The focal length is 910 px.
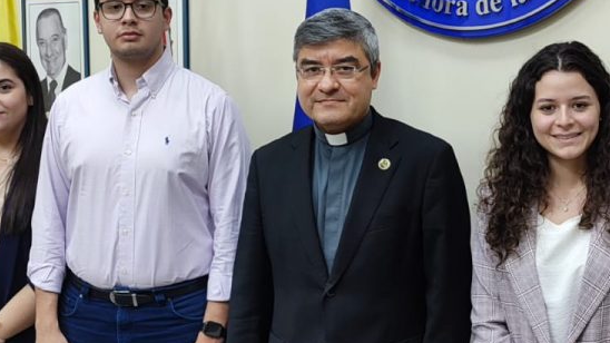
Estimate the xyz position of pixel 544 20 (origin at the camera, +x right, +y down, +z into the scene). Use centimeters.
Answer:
(56, -35, 209)

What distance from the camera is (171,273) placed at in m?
2.11

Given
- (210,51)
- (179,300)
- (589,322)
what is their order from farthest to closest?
(210,51)
(179,300)
(589,322)

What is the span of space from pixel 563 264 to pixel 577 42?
427 mm

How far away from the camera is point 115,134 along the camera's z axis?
212 centimetres

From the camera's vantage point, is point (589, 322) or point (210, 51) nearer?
point (589, 322)

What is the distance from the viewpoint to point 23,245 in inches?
90.9

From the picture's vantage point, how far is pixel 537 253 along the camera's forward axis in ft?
5.62

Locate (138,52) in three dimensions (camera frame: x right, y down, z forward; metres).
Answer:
(-0.38, -0.27, 2.10)

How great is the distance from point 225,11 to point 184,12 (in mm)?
189

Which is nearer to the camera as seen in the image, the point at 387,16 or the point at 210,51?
the point at 387,16

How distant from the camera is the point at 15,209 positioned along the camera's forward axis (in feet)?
7.49

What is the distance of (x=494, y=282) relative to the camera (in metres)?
1.76

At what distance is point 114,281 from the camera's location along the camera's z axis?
212 centimetres

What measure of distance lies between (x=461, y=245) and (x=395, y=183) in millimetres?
182

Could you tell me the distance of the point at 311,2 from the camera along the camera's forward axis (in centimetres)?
233

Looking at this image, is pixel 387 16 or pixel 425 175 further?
pixel 387 16

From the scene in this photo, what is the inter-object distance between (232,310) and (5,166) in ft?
2.55

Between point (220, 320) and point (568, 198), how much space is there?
32.4 inches

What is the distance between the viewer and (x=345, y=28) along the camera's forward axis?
181cm

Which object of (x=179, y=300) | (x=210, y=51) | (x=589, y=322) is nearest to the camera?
(x=589, y=322)

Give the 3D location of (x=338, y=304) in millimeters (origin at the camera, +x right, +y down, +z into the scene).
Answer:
(68, 259, 1796)

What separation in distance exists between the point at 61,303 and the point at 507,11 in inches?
49.8
